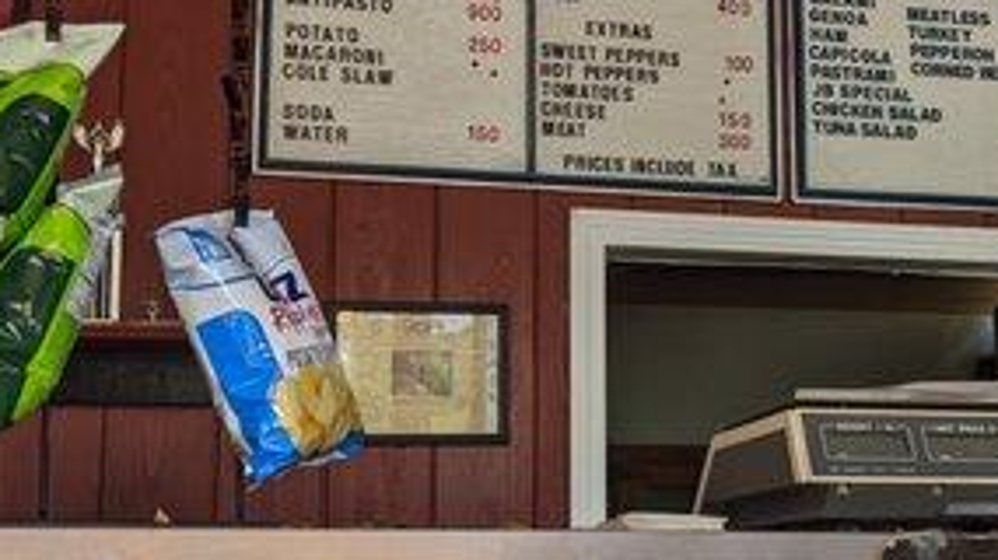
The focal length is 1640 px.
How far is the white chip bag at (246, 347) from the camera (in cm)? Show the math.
Opposite edges: (209, 213), (314, 465)
Actual span ≈ 18.8 cm
Apparent span = √((314 - 209)² + (465 - 213)²) = 273 px
Distance from the camera = focal length × actual span / apparent span = 1640 × 18.8 / 273 = 112.9 cm
